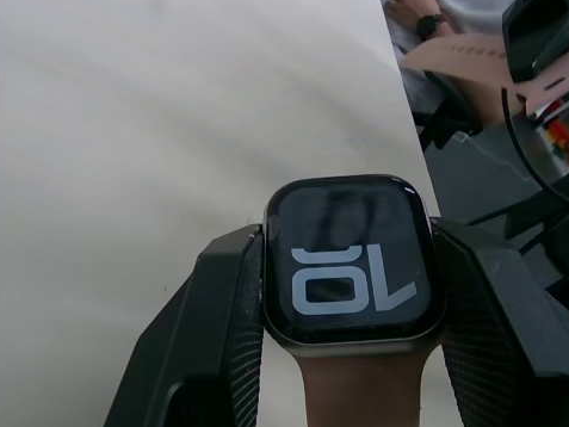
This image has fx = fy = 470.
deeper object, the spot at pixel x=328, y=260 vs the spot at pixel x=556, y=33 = the spot at pixel x=556, y=33
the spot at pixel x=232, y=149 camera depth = 21.1 centimeters
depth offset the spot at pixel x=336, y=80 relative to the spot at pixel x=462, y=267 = 24.5 centimeters
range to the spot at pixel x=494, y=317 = 6.3 centimeters
